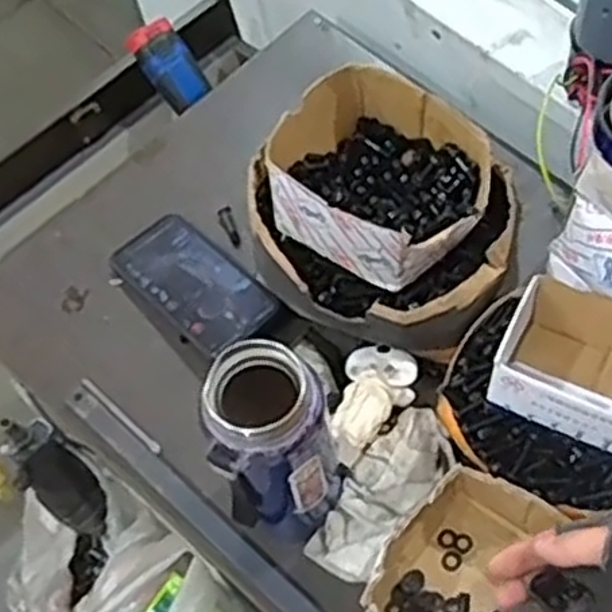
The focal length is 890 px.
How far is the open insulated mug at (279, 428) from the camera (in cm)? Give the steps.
Opposite edges: (254, 338), (290, 542)
Real size parallel to the image plane ≈ 14.5 cm
Size in the image = √((290 − 254)² + (542 − 338)²) = 207 px
Distance from the camera = focal length × real size ÷ size in the image = 890 × 14.5 ÷ 207 = 62.3 cm
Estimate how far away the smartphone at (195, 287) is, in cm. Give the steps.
Opposite edges: (144, 230), (246, 338)
Real size parallel to the image plane ≈ 13.3 cm
Size in the image = √((246 − 144)² + (338 − 230)²) = 149 px
Distance from the camera = focal length × real size ÷ size in the image = 890 × 13.3 ÷ 149 = 79.4 cm
